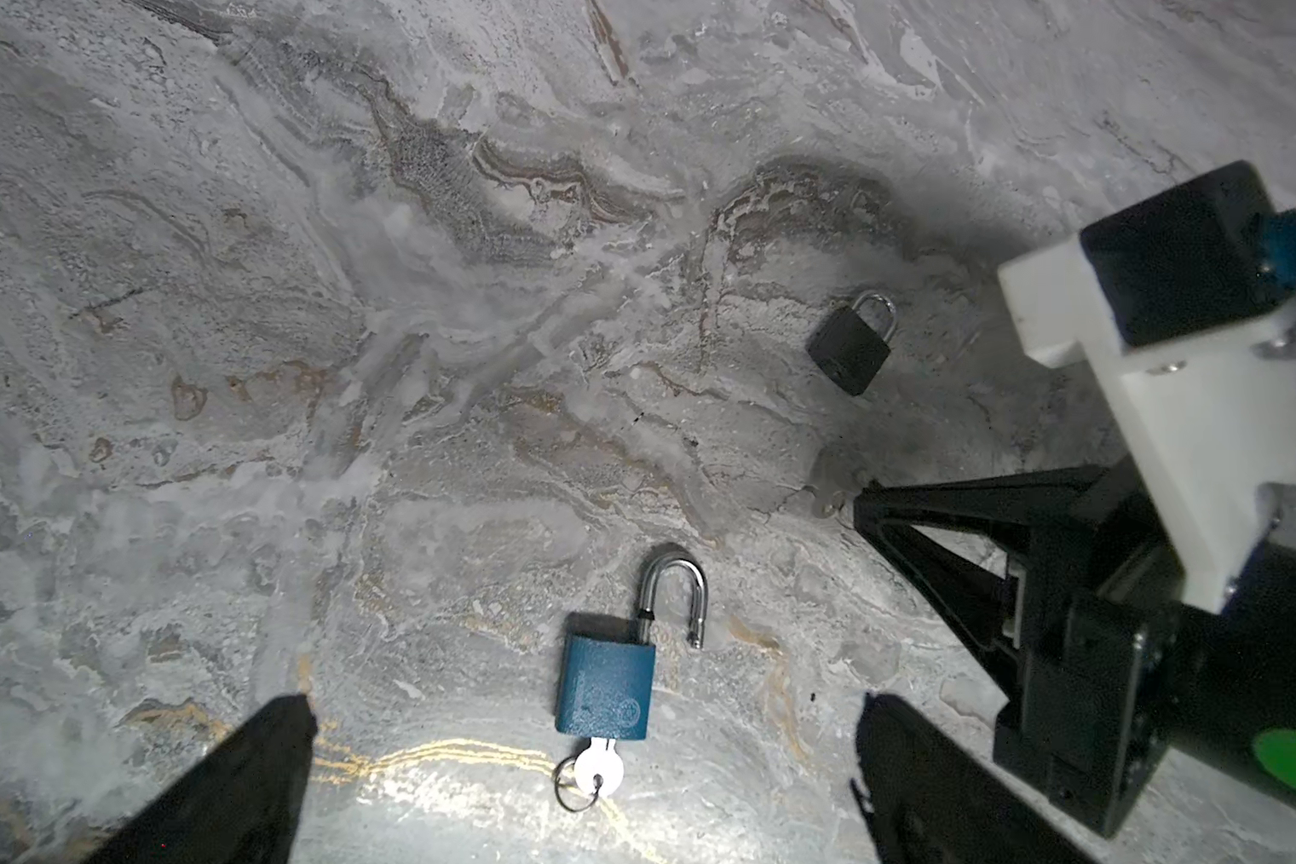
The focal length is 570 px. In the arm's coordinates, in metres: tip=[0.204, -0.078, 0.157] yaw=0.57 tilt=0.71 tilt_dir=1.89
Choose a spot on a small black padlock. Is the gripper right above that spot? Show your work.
Small black padlock: pixel (849, 348)
Going straight down, the gripper lands at: (507, 622)
Error right in the image ≈ 0.161 m
Error up in the image ≈ 0.116 m
Image right, in the arm's axes = (cos(yaw), sin(yaw)) = (cos(0.57), sin(0.57)) = (0.842, 0.540)
Image up, in the arm's axes = (-sin(yaw), cos(yaw)) = (-0.540, 0.842)
Move = error right · image right + error up · image up = 0.161 · (0.842, 0.540) + 0.116 · (-0.540, 0.842) = (0.073, 0.185) m
Goal = tip + move = (0.204, -0.078) + (0.073, 0.185) = (0.277, 0.107) m
Distance to move = √(0.073² + 0.185²) = 0.199 m
Lined up (within 0.02 m)? 0.199 ≥ 0.02, so no
